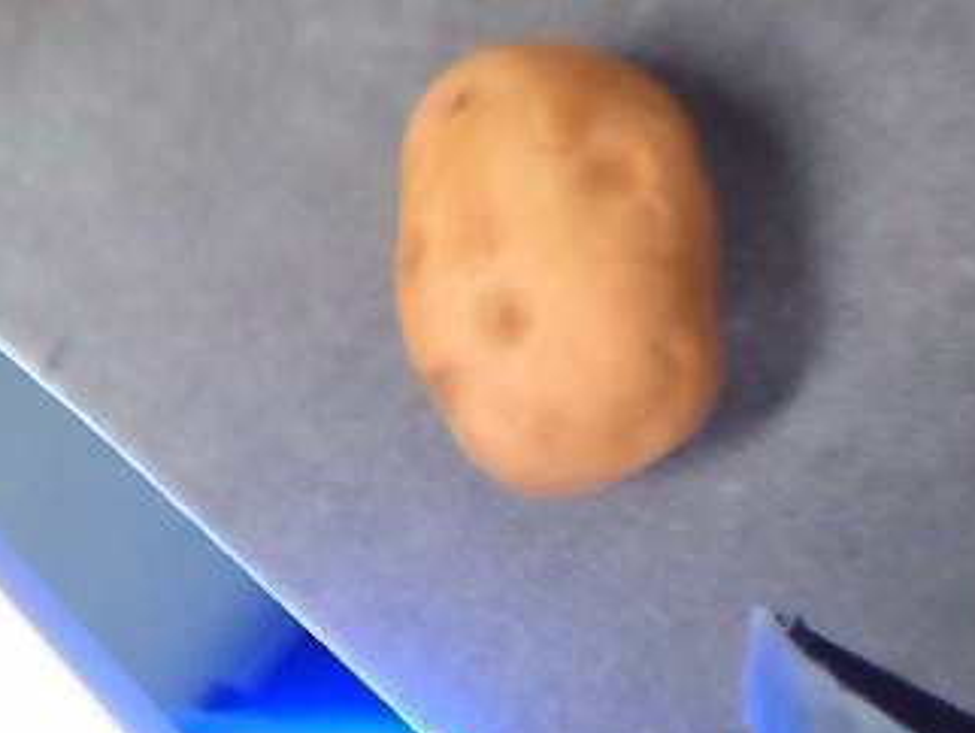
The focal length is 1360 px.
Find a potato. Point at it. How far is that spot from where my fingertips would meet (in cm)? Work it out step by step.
Where the fingertips would meet: pixel (316, 708), depth ≈ 12.3 cm
Potato: pixel (561, 225), depth ≈ 25.0 cm
Forward = object depth - fingertip depth = 25.0 - 12.3 = 12.7 cm
Right of the fingertips ≈ 4.6 cm
Down from the fingertips ≈ -5.8 cm
Straight-line distance = √(forward² + right² + down²) = √(12.7² + 4.6² + (-5.8)²) = 14.7 cm
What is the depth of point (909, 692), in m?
0.100
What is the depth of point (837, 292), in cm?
27.9
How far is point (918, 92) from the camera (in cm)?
27.7
